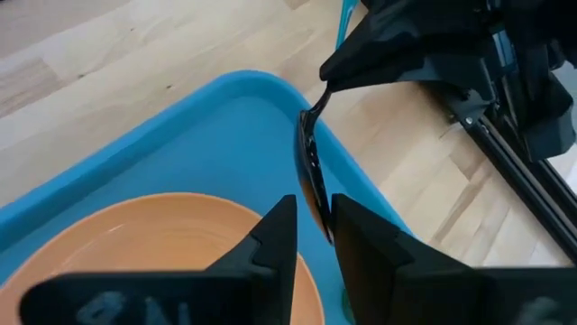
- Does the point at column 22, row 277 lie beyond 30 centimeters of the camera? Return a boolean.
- false
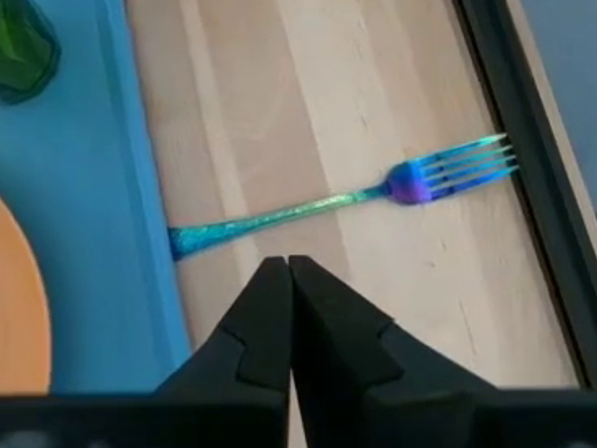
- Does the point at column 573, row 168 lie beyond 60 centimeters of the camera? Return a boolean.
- false
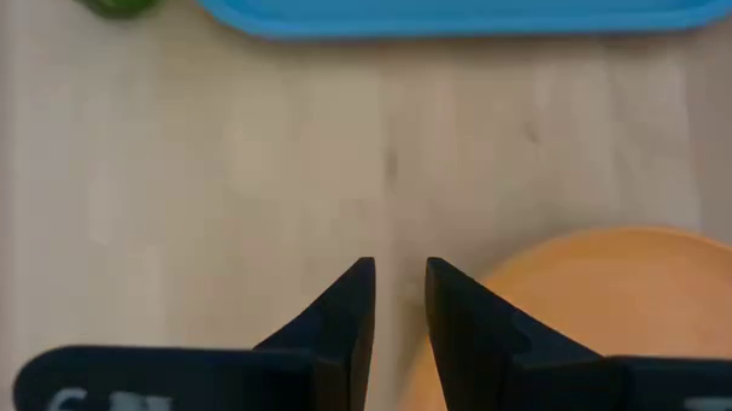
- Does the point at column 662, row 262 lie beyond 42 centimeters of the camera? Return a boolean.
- false
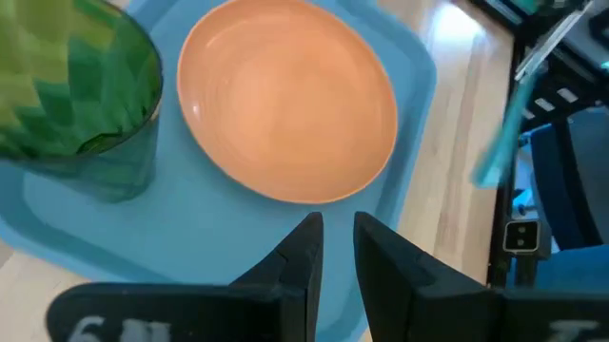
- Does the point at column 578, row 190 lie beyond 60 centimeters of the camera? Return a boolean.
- true
